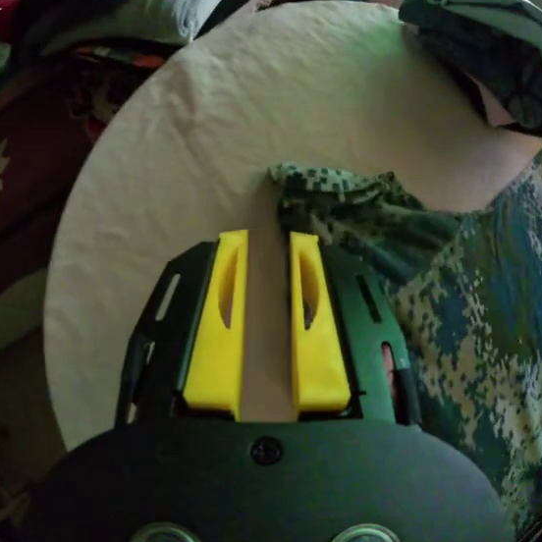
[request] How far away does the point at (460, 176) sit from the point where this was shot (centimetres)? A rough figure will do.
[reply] It's roughly 29 cm from the lens.
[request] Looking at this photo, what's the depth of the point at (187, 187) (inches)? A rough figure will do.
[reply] 10 in from the camera.
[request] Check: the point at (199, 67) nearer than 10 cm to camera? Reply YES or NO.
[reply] NO
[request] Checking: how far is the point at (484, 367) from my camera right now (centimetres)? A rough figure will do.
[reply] Close to 25 cm.
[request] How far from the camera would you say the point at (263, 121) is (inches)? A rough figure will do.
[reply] It's roughly 11 in from the lens.
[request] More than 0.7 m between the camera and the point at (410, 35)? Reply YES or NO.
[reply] NO
